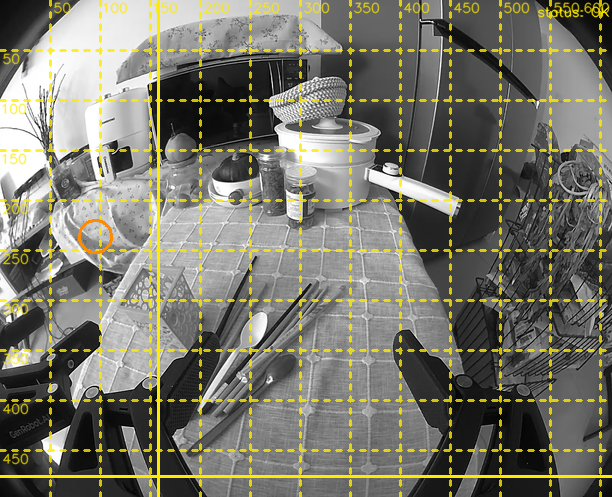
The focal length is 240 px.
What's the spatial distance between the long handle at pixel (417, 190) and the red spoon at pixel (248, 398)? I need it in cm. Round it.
45 cm
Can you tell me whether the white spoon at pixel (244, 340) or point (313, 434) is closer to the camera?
point (313, 434)
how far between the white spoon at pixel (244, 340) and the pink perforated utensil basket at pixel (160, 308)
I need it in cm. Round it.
12 cm
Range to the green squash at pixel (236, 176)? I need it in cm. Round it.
49 cm
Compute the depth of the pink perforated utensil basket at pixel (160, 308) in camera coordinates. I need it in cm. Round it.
22 cm
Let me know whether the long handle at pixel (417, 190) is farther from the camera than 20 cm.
yes
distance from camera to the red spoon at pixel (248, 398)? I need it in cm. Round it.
24 cm
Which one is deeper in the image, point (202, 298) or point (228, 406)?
point (202, 298)
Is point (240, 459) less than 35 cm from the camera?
yes
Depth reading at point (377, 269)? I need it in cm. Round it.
39 cm
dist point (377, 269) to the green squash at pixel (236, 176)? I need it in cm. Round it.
37 cm
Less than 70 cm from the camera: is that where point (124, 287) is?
yes
